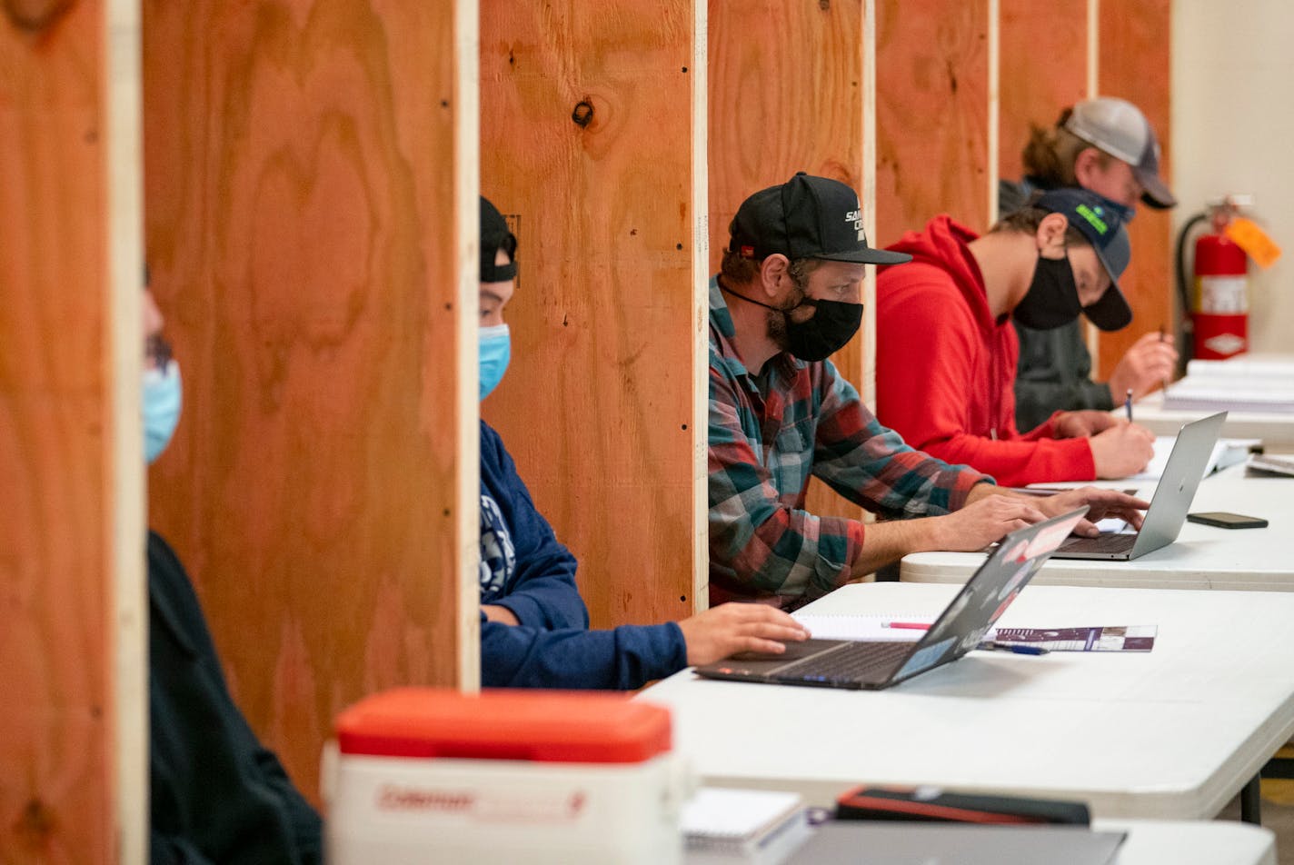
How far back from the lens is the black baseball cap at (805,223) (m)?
about 3.996 m
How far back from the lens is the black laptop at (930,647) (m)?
about 2.879 m
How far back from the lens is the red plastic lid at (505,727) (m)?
about 2.064 m
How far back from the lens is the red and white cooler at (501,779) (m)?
about 2.041 m
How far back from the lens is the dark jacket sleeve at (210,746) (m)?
about 2.461 m
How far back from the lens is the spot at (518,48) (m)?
about 3.672 m
